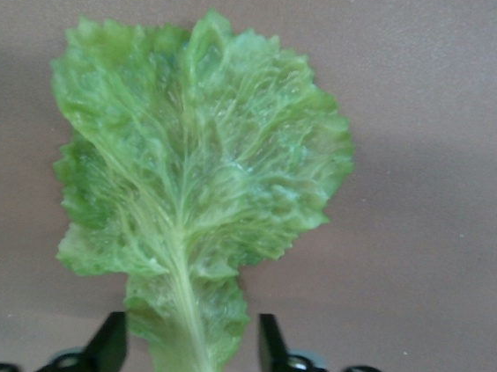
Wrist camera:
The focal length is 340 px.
<question>Give the straight-line distance between the lettuce and the tool tip. Round it.</question>
<answer>around 9 cm</answer>
